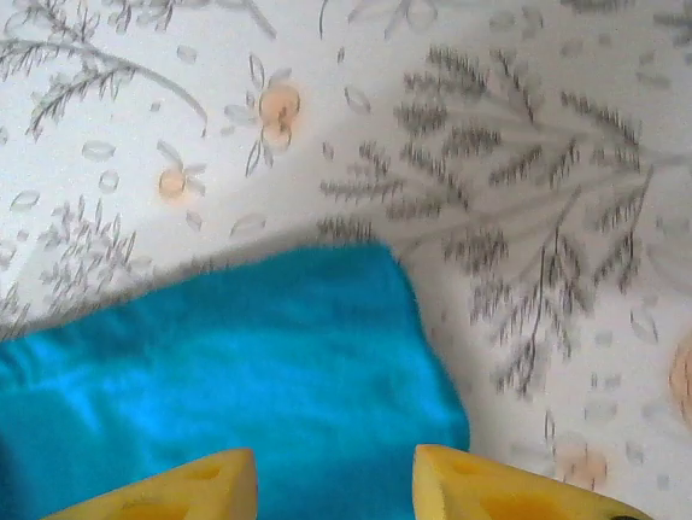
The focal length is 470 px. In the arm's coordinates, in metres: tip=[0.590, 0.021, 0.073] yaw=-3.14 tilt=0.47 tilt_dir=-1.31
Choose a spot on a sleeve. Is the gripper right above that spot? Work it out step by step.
Sleeve: pixel (217, 386)
Spot straight below the gripper: (352, 415)
Offset right in the image ≈ -0.040 m
Offset up in the image ≈ 0.008 m
Image right, in the arm's axes = (cos(yaw), sin(yaw)) = (cos(-3.14), sin(-3.14)) = (-1.000, -0.002)
Image up, in the arm's axes = (-sin(yaw), cos(yaw)) = (0.002, -1.000)
Move = offset right × image right + offset up × image up = -0.040 × (-1.000, -0.002) + 0.008 × (0.002, -1.000) = (0.040, -0.008) m
Target = tip + move = (0.590, 0.021) + (0.040, -0.008) = (0.630, 0.013) m
Length of the move = √(0.040² + (-0.008)²) = 0.041 m
Lined up (within 0.02 m)? 0.041 ≥ 0.02, so no
